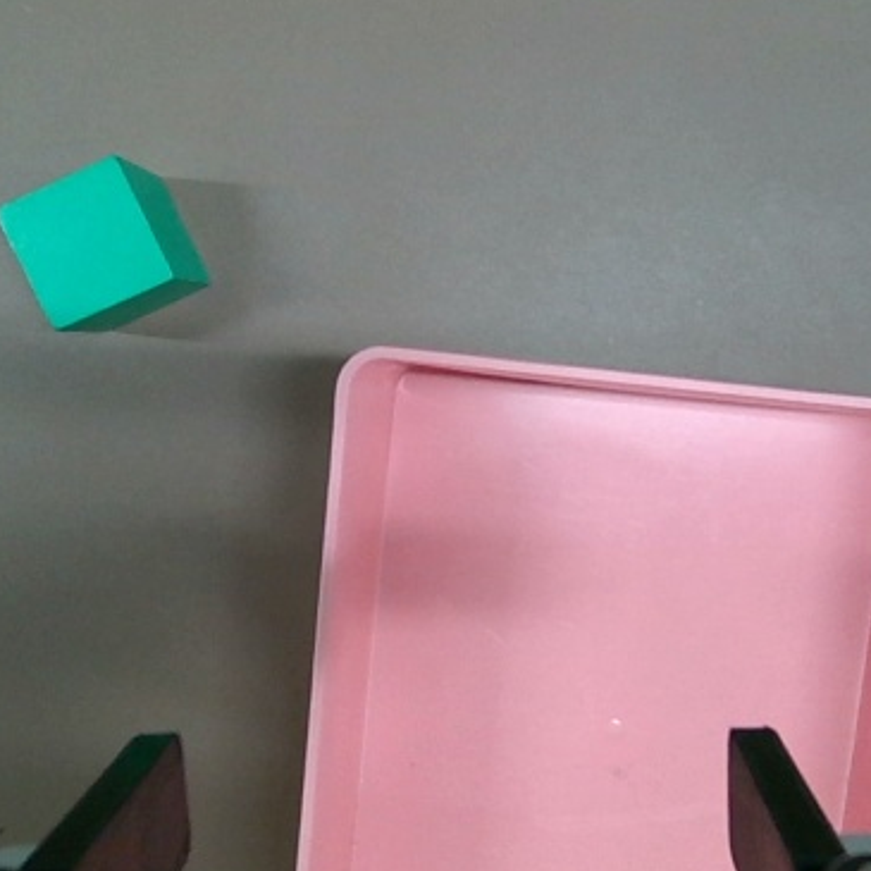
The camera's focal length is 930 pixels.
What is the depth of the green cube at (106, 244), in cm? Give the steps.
Actual size ≈ 6.2 cm
Opposite edges: (29, 281), (177, 211)
Apparent size = sqrt((177 - 29)^2 + (281 - 211)^2) = 164 px
Distance = focal length * actual size / apparent size = 930 * 6.2 / 164 = 35.2 cm
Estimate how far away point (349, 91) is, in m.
0.378
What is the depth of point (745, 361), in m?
0.396
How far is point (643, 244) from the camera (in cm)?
38.9
